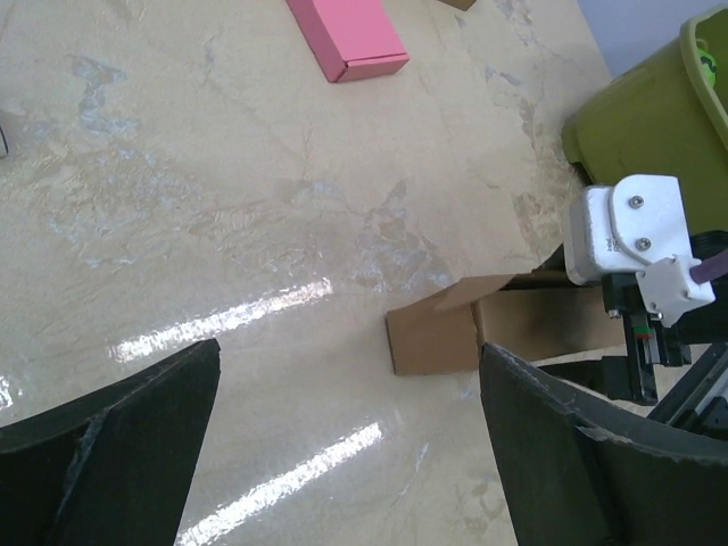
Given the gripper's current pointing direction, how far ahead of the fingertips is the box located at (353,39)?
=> Estimated 13.4 in.
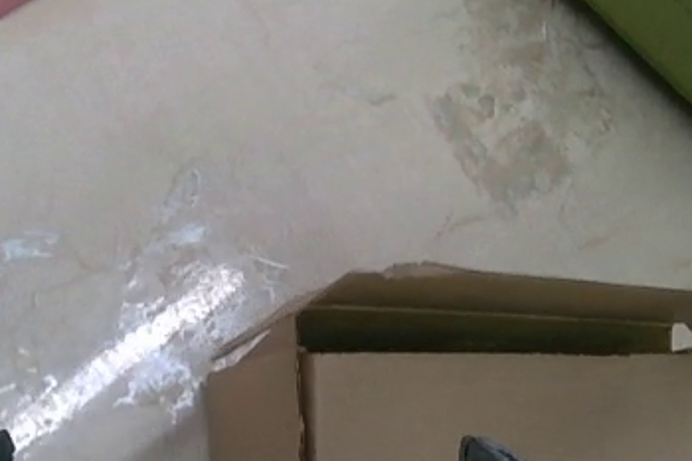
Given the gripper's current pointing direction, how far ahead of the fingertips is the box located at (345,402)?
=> Estimated 2.5 in.
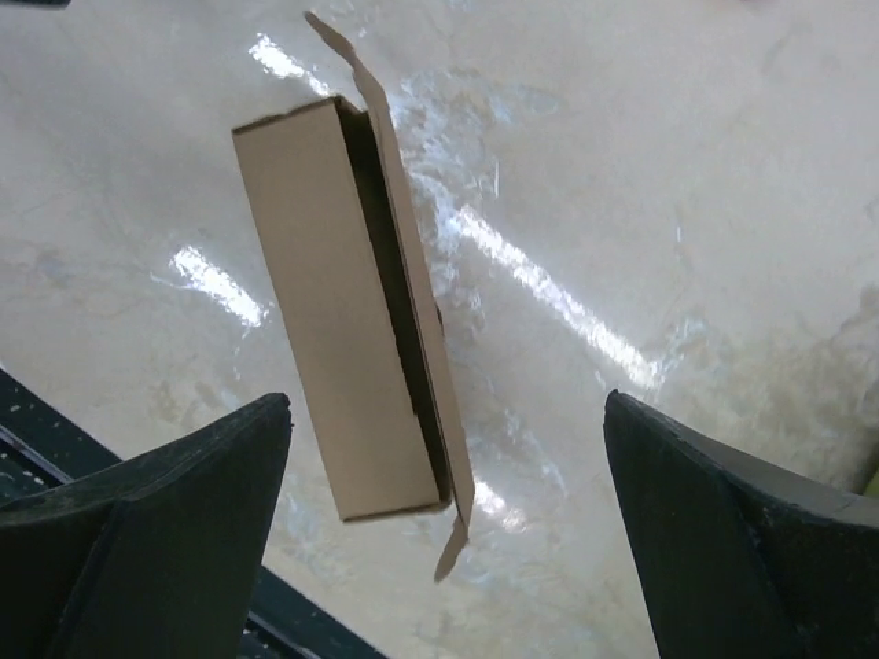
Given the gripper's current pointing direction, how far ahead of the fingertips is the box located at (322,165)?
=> Estimated 4.5 in.
